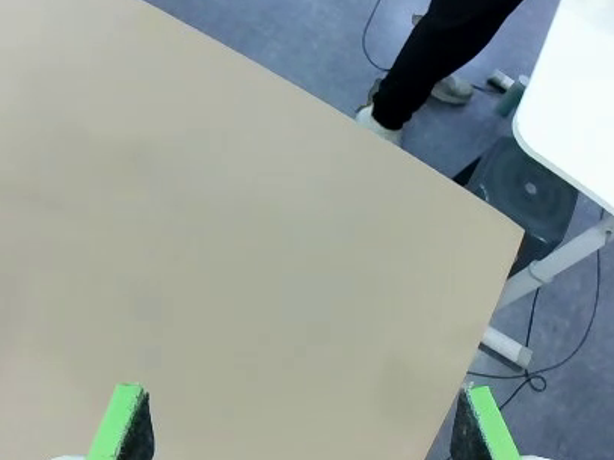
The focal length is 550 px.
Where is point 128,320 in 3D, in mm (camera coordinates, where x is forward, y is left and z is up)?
(563, 192, -97)

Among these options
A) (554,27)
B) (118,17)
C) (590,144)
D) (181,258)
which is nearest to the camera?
(181,258)

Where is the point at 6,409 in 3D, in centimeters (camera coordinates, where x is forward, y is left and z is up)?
(49.9, 32.0, -19.0)

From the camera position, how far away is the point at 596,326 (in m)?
1.668

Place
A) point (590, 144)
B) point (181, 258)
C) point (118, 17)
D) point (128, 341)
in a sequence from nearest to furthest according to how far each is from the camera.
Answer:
point (128, 341) < point (181, 258) < point (118, 17) < point (590, 144)

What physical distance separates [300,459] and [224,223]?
0.278 metres

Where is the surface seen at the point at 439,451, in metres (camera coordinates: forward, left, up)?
(1.438, -0.378, -0.631)

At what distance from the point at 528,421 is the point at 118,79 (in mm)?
1463

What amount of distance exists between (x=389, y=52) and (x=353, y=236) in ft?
4.944

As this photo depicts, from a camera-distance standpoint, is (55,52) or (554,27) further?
(554,27)

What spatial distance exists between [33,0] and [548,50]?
2.830 feet

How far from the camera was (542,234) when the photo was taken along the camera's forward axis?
126.1 cm

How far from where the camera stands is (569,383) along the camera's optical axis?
157.1 centimetres

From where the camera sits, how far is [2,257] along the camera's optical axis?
0.561 metres

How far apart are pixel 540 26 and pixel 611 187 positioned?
5.899 ft

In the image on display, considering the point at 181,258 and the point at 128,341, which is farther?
the point at 181,258

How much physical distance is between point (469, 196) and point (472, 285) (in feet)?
0.413

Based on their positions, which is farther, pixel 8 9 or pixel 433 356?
pixel 8 9

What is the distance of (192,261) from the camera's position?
0.603 meters

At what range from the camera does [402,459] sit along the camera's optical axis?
0.558 meters

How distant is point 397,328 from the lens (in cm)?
61.6

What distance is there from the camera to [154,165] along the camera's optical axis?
641 mm

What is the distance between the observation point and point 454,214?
0.692 m
